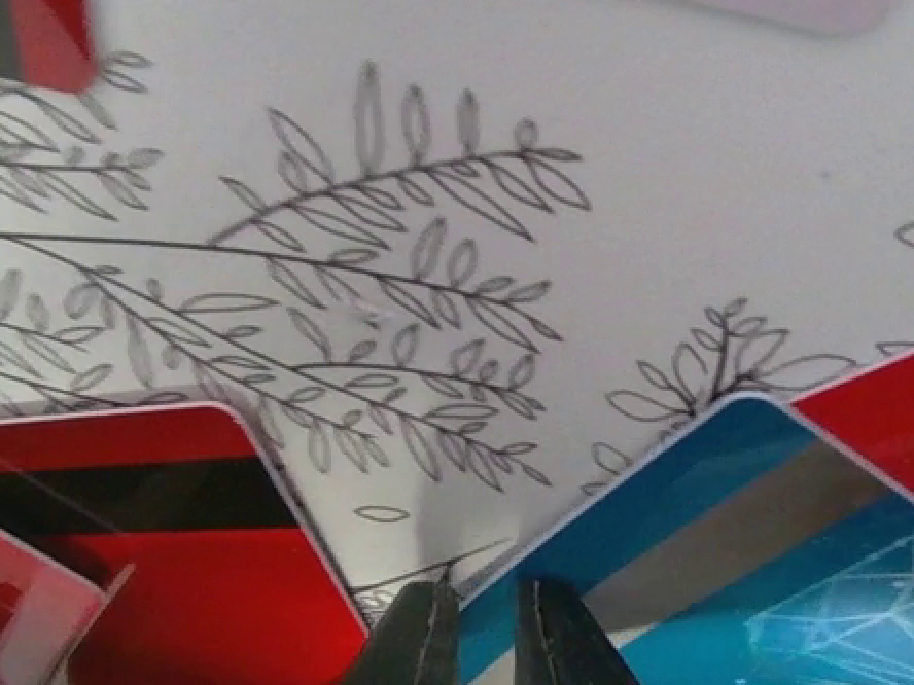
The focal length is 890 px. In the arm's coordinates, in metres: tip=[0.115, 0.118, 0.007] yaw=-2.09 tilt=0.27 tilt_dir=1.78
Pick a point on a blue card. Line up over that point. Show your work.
Blue card: at (845, 651)
Going straight down, the gripper lands at: (505, 603)
Gap right in the image ≈ 0.036 m
Gap up in the image ≈ 0.001 m
Image right, in the arm's axes = (cos(yaw), sin(yaw)) = (cos(-2.09), sin(-2.09)) = (-0.496, -0.868)
Image up, in the arm's axes = (-sin(yaw), cos(yaw)) = (0.868, -0.496)
Move = gap right · image right + gap up · image up = 0.036 · (-0.496, -0.868) + 0.001 · (0.868, -0.496) = (-0.017, -0.032) m
Target = tip + move = (0.115, 0.118) + (-0.017, -0.032) = (0.098, 0.086) m
Distance to move = √((-0.017)² + (-0.032)²) = 0.036 m
Lined up before the move (within 0.02 m)? 0.036 ≥ 0.02, so no
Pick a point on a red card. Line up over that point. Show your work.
Red card: at (134, 490)
Going straight down, the gripper lands at: (505, 603)
Gap right in the image ≈ -0.042 m
Gap up in the image ≈ 0.011 m
Image right, in the arm's axes = (cos(yaw), sin(yaw)) = (cos(-2.09), sin(-2.09)) = (-0.496, -0.868)
Image up, in the arm's axes = (-sin(yaw), cos(yaw)) = (0.868, -0.496)
Move = gap right · image right + gap up · image up = -0.042 · (-0.496, -0.868) + 0.011 · (0.868, -0.496) = (0.030, 0.031) m
Target = tip + move = (0.115, 0.118) + (0.030, 0.031) = (0.145, 0.149) m
Distance to move = √(0.030² + 0.031²) = 0.043 m
Lined up before the move (within 0.02 m)? 0.043 ≥ 0.02, so no
